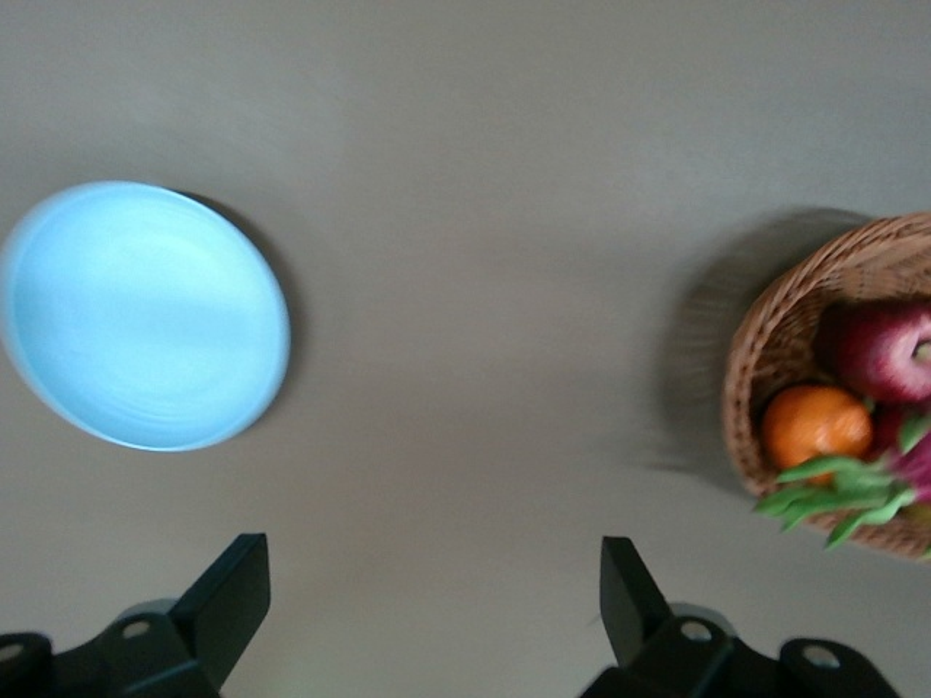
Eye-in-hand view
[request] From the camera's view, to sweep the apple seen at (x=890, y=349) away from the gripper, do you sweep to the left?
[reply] No.
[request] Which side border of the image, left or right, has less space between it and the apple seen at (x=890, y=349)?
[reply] Right.
